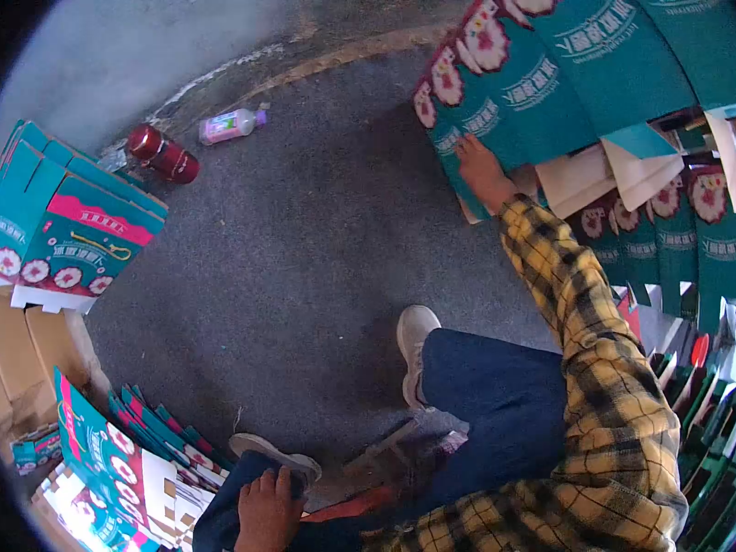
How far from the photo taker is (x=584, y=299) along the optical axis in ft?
0.69

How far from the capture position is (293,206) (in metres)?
0.60

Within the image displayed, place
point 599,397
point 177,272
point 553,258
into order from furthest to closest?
point 177,272
point 553,258
point 599,397

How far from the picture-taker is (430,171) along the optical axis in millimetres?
628

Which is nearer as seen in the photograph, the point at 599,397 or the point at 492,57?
the point at 599,397

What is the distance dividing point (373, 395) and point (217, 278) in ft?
1.50

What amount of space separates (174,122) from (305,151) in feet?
1.13

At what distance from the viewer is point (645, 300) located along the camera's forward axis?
0.53 m

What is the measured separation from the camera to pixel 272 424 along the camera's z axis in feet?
2.05

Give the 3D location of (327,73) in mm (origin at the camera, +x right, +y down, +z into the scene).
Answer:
(-114, -502, 570)

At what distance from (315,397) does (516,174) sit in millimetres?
633

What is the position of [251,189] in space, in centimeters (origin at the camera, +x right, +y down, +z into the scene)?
(-26.7, -19.4, 58.5)

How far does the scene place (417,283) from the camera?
640mm

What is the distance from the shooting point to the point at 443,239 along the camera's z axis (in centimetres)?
63.7

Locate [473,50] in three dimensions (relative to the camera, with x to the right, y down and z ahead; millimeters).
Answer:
(150, -343, 304)

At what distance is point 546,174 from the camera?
1.105 feet

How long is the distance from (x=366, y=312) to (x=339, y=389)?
0.652ft

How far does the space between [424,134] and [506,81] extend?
0.33 metres

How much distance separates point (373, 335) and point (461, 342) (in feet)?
0.88

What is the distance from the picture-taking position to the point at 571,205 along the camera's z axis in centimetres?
35.5

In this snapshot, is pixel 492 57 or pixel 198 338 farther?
pixel 198 338

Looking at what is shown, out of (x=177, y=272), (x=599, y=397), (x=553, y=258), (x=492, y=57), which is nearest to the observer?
(x=599, y=397)

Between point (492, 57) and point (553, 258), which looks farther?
point (492, 57)
